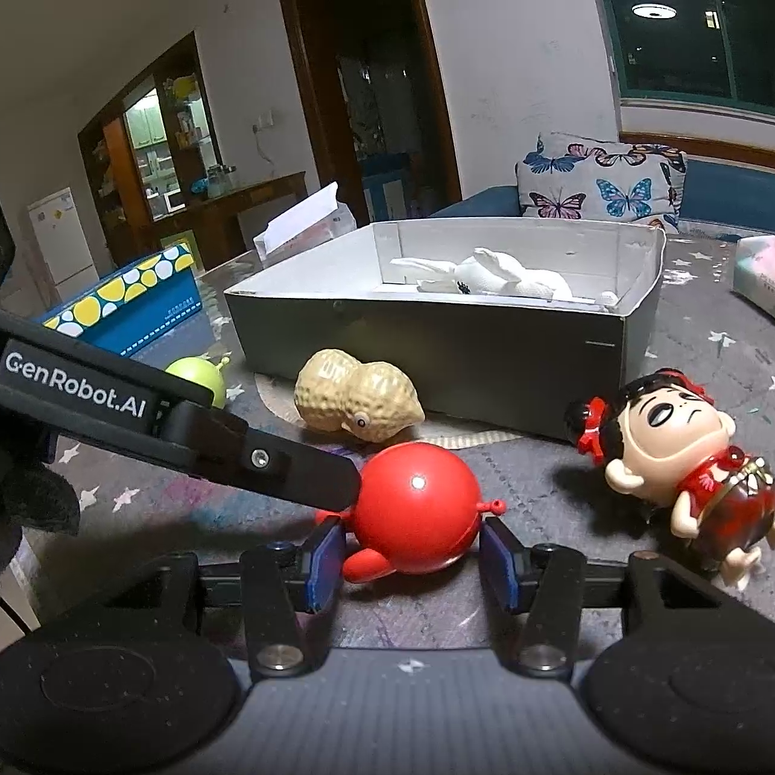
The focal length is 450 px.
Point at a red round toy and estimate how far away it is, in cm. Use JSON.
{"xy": [413, 512], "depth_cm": 12.8}
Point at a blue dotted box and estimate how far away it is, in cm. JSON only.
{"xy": [127, 309], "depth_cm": 44.6}
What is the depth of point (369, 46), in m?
2.892
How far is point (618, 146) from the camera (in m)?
1.358
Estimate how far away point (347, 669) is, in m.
0.055
